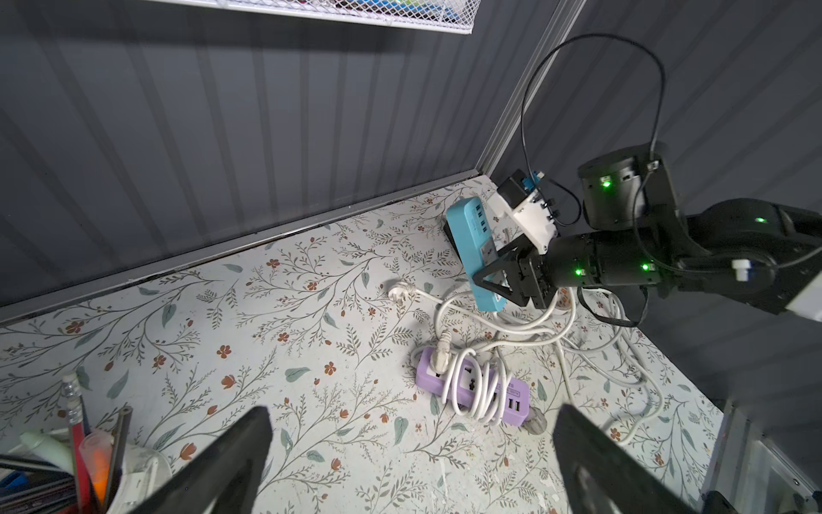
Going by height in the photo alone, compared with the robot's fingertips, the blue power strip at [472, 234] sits higher.
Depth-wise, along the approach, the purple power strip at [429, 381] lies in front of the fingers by 9.0 inches.
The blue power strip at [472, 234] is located 12.7 inches from the end effector's fingertips.
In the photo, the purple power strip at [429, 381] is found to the right of the gripper.
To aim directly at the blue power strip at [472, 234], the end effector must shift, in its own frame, down.
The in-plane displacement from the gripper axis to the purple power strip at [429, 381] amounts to 1.1 inches right and 9.6 inches down.
